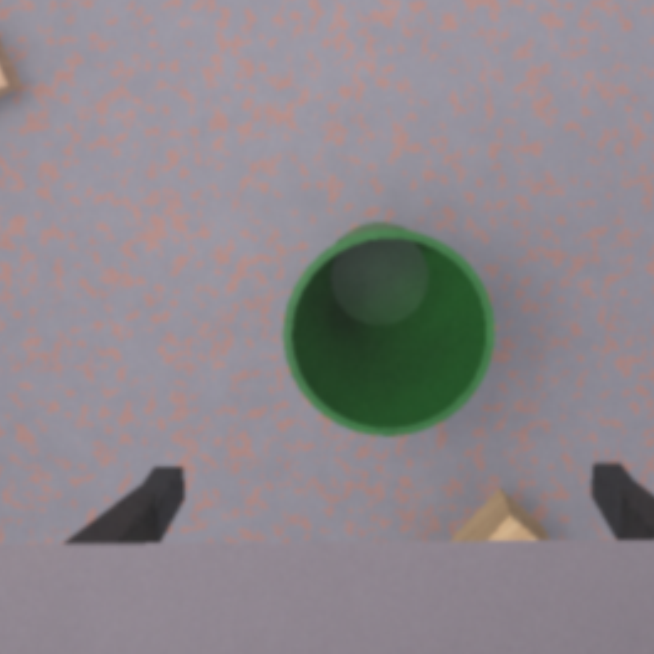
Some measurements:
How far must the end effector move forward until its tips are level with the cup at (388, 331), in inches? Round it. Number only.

9

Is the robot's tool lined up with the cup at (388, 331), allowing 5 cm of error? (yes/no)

Yes

